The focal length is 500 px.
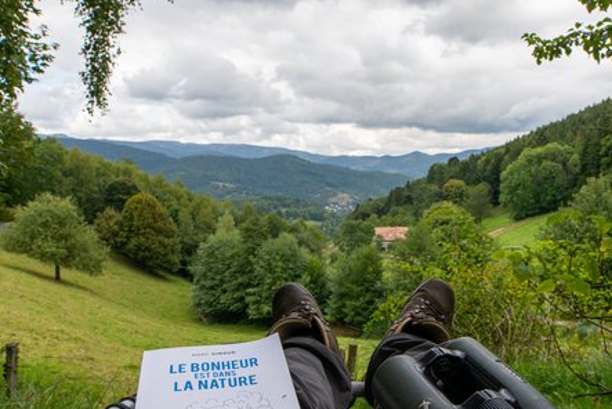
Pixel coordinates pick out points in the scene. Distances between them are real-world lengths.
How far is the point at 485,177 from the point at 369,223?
17.9 meters

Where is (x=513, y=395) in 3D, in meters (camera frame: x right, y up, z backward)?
(0.38, -0.35, -0.90)

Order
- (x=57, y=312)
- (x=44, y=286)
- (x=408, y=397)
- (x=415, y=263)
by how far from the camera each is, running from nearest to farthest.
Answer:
(x=408, y=397) → (x=415, y=263) → (x=57, y=312) → (x=44, y=286)

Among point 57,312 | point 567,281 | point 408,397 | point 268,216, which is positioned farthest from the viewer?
point 268,216

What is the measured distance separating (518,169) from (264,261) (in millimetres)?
29869

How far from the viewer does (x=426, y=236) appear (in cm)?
2332

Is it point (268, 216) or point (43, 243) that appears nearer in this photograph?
point (43, 243)

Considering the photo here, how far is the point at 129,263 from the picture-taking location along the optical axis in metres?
44.2

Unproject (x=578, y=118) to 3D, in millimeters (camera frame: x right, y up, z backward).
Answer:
(35776, 11312, -61963)

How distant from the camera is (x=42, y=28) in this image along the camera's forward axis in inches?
152

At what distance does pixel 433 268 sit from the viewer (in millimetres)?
6452

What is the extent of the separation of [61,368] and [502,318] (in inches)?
373

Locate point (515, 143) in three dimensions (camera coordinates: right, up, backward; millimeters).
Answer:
(29449, 8586, -67136)

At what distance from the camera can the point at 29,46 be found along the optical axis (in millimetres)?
3745

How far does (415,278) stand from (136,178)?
4729cm

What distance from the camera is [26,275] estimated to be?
94.2ft

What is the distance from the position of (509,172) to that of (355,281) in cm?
2935

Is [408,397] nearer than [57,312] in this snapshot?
Yes

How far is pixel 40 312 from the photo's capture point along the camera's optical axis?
2063 centimetres

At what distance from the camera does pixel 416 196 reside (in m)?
67.4

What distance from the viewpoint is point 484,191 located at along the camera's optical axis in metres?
58.9

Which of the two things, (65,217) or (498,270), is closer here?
(498,270)

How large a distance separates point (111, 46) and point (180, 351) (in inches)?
190
